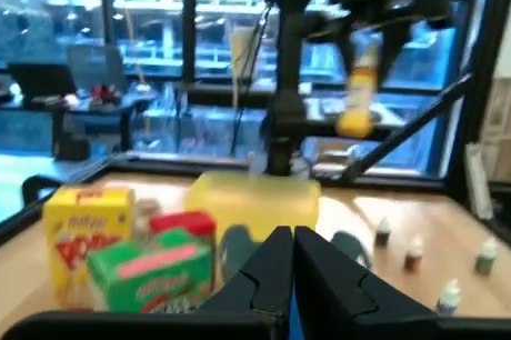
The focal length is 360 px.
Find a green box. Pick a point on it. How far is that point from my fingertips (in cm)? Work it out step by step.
Where the fingertips would meet: at (290, 242), depth ≈ 11.0 cm
Green box: at (146, 280), depth ≈ 22.6 cm
Forward = object depth - fingertip depth = 22.6 - 11.0 = 11.6 cm
Right of the fingertips ≈ -8.0 cm
Down from the fingertips ≈ 4.5 cm
Distance = √(forward² + right² + down²) = √(11.6² + (-8.0)² + 4.5²) = 14.8 cm
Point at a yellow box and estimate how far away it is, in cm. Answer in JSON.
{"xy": [87, 210], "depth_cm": 31.6}
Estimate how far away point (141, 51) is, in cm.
343.0
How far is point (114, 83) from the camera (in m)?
3.232
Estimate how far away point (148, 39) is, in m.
3.406
